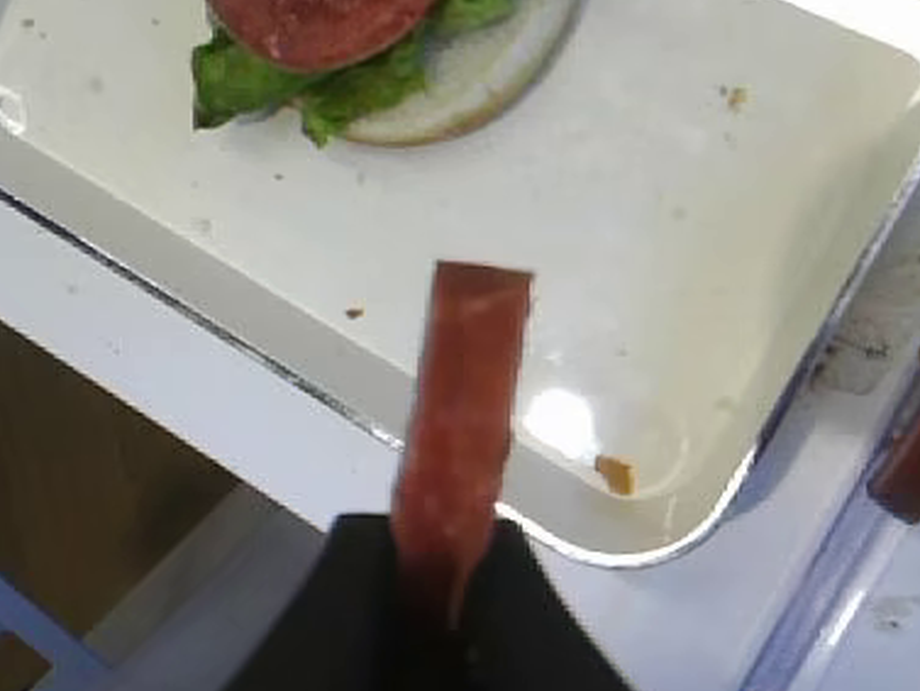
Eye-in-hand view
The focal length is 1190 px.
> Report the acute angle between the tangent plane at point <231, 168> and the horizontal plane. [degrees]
0 deg.
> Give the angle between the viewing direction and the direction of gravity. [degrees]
20 deg.
